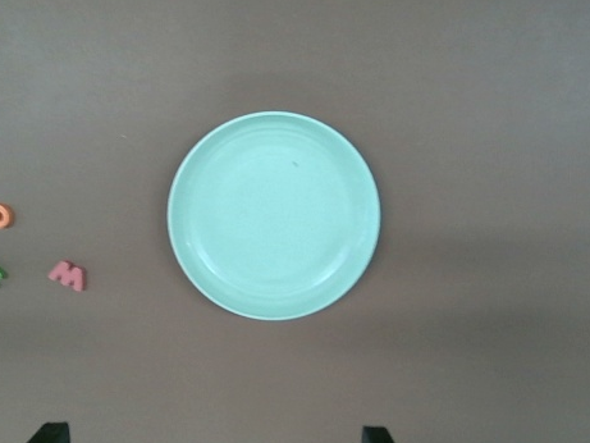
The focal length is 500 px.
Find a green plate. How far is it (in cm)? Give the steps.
Pixel: (274, 214)
Opposite edges: (167, 216), (380, 216)
Apparent size = 380 - 167 = 213 px
True size ~ 20.0 cm
Depth = focal length * true size / apparent size = 500 * 20.0 / 213 = 46.9 cm
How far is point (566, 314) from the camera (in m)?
0.499
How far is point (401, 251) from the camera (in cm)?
49.2
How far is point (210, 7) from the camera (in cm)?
44.8
